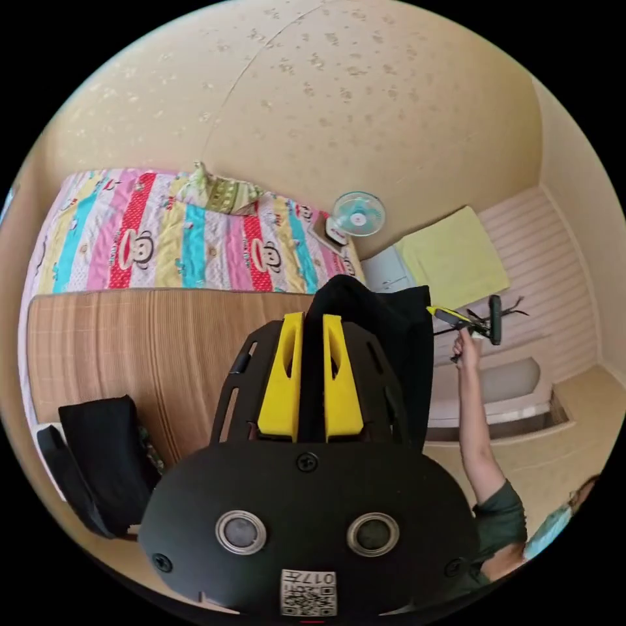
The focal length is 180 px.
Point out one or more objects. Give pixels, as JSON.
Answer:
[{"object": "striped cartoon blanket", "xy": [196, 241]}, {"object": "bamboo mat", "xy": [130, 339]}, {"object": "black long sleeve", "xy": [392, 339]}]

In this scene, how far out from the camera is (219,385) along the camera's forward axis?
64.3 centimetres

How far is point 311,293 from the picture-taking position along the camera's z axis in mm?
1078
